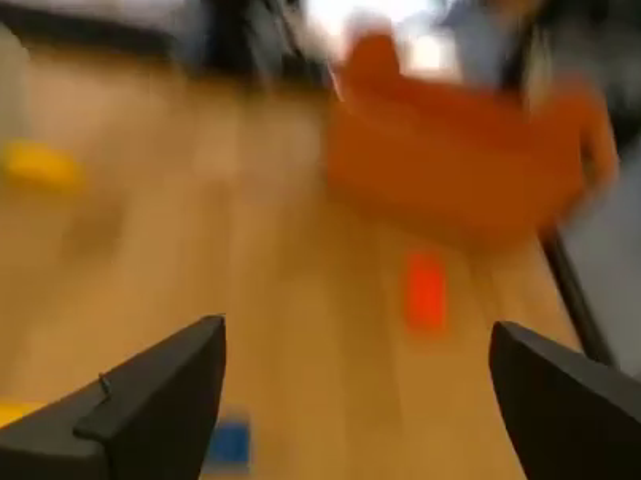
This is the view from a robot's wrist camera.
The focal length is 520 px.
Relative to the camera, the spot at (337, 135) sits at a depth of 47.6 cm.
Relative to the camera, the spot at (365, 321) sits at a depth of 45.8 cm.
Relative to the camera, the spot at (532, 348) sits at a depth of 8.7 cm.
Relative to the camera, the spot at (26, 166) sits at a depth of 46.2 cm.
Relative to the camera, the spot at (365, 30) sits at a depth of 55.1 cm.
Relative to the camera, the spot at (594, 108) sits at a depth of 56.0 cm.
